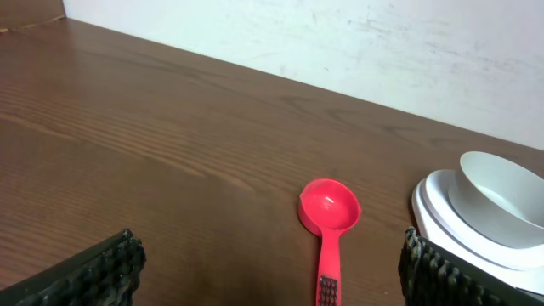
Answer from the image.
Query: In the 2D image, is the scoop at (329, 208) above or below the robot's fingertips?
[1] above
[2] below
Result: 1
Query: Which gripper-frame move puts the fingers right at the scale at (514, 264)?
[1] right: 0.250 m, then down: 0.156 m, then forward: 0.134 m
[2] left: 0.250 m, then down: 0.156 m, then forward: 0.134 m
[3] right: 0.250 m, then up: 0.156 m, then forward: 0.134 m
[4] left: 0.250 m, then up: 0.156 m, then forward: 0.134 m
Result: 1
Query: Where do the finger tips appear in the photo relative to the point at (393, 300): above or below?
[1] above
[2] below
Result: 1
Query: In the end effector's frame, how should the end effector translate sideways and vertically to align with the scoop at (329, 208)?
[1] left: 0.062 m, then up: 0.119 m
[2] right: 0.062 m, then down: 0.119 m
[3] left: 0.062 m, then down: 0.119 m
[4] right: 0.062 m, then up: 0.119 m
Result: 2
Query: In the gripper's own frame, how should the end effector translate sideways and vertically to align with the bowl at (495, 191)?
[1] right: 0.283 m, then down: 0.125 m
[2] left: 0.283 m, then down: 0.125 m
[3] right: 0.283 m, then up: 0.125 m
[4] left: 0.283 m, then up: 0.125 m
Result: 1
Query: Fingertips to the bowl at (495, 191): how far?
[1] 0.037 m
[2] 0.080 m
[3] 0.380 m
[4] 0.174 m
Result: 3
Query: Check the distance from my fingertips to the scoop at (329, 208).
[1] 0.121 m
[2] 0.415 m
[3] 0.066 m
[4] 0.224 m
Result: 4
